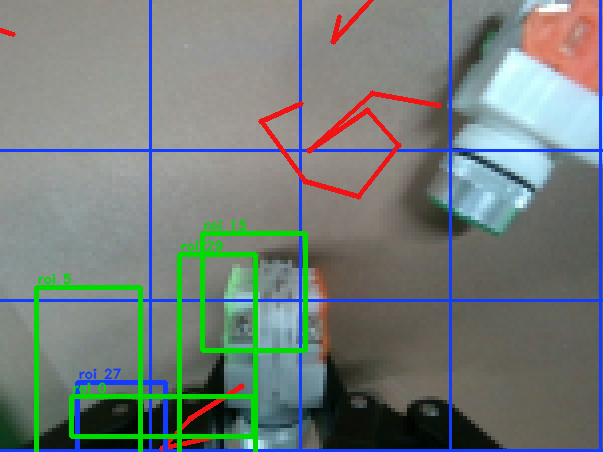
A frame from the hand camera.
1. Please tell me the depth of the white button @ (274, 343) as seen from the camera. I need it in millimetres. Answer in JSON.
{"result_mm": 118}
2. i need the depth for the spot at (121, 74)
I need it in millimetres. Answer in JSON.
{"result_mm": 133}
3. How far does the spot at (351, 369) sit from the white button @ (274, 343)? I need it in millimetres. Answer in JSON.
{"result_mm": 49}
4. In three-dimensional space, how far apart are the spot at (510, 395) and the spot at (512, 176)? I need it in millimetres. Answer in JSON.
{"result_mm": 93}
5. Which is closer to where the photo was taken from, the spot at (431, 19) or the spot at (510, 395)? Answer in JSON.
{"result": "spot at (431, 19)"}
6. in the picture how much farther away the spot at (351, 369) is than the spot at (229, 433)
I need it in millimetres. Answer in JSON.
{"result_mm": 23}
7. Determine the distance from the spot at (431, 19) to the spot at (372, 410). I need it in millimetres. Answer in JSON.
{"result_mm": 118}
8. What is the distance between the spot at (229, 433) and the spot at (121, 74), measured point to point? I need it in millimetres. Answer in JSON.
{"result_mm": 125}
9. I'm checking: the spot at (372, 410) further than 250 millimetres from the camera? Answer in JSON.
{"result": false}
